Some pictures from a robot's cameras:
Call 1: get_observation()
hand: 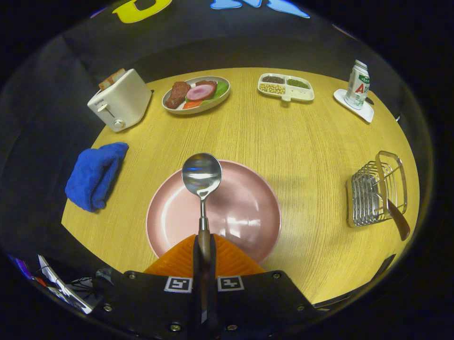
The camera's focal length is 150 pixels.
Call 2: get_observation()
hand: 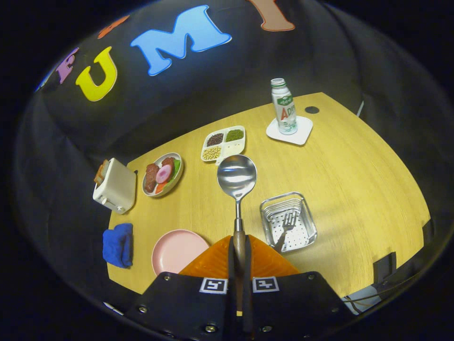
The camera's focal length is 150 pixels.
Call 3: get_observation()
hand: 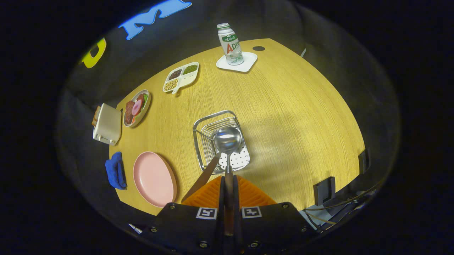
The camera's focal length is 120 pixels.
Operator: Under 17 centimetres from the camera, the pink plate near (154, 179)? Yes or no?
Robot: no
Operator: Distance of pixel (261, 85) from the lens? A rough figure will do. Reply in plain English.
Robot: Around 30 centimetres.
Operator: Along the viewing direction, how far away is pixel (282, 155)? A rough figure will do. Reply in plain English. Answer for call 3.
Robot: I'd say 23 centimetres.
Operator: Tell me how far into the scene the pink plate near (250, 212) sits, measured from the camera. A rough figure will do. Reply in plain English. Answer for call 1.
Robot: 21 centimetres.
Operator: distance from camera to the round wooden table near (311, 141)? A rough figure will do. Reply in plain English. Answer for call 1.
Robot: It's roughly 26 centimetres from the lens.
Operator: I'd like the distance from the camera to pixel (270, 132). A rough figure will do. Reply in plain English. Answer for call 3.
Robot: Close to 25 centimetres.
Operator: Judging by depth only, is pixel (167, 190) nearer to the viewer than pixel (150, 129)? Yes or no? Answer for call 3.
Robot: yes
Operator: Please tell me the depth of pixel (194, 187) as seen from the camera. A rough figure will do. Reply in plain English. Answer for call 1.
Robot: 14 centimetres or so.
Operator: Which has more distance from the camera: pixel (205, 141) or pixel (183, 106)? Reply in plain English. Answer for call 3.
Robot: Pixel (183, 106) is further.
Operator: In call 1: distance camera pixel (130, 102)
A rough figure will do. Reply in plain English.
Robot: Depth: 32 centimetres.
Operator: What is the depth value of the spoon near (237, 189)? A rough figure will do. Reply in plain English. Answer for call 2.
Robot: 15 centimetres.
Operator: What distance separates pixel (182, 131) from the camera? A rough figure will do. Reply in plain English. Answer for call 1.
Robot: The depth is 33 centimetres.
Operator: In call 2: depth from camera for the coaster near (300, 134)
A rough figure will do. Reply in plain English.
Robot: 42 centimetres from the camera.
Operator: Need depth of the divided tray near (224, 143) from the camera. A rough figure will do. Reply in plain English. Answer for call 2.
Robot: The divided tray near (224, 143) sits about 53 centimetres away.
